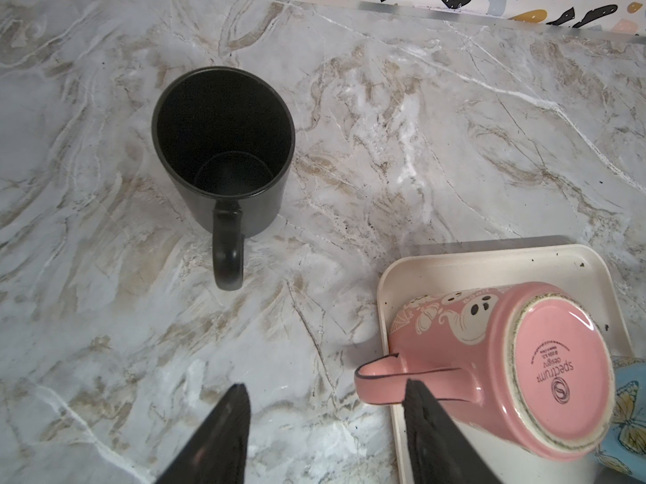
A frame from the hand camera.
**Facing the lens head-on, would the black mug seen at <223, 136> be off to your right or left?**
right

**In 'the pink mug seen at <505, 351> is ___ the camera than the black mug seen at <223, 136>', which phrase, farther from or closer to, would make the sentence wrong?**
farther from

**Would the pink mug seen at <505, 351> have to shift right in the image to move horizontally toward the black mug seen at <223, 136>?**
no

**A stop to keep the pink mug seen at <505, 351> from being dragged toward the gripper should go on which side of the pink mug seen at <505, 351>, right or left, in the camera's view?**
left

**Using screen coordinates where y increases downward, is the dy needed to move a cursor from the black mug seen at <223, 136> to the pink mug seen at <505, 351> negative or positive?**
positive

